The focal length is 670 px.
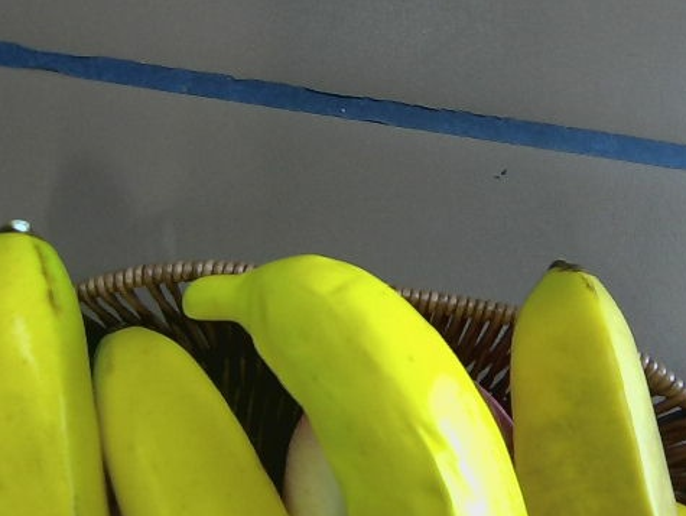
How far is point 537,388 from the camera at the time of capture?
0.598 ft

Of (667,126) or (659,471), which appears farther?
(667,126)

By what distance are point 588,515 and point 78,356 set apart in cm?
14.4

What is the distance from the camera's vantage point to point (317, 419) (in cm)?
16.6

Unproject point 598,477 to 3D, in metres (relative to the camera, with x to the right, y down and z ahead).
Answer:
(0.064, 0.055, 0.167)

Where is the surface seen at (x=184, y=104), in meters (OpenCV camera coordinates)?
(-0.063, -0.061, 0.265)

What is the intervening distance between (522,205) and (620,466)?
0.12 metres

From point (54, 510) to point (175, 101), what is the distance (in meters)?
0.16

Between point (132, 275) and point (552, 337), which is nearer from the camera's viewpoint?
point (552, 337)

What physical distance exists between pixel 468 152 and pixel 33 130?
17.2cm

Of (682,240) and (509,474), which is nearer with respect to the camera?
(509,474)

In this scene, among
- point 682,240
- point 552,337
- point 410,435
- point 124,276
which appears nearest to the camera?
point 410,435

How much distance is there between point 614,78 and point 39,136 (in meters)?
0.23

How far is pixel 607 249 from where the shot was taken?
0.26 metres

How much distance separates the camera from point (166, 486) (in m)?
0.18

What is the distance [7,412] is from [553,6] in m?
0.24

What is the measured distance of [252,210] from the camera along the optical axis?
10.39 inches

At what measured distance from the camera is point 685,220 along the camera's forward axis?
26.1 cm

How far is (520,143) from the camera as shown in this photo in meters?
0.26

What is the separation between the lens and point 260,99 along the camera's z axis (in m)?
0.26

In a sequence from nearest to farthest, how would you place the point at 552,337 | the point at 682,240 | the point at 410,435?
the point at 410,435 → the point at 552,337 → the point at 682,240

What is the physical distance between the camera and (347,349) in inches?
6.36

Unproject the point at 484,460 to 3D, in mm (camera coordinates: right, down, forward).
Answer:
(32, 46, 153)
